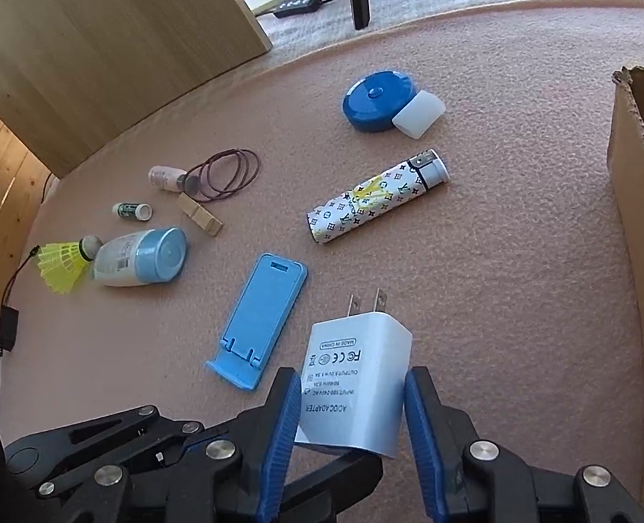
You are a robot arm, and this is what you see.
Prompt: Could you tell me how far apart the point at (265, 289) and the point at (617, 318) really are? Tell me briefly.
Response: Close to 18.4 cm.

Prompt: Which is closer to the camera if you compare the white charger and the point at (349, 276)? Answer in a sentence. Answer "unknown" if you can't see it.
Response: It looks like the white charger is nearer.

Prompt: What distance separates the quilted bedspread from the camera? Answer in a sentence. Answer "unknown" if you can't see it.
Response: unknown

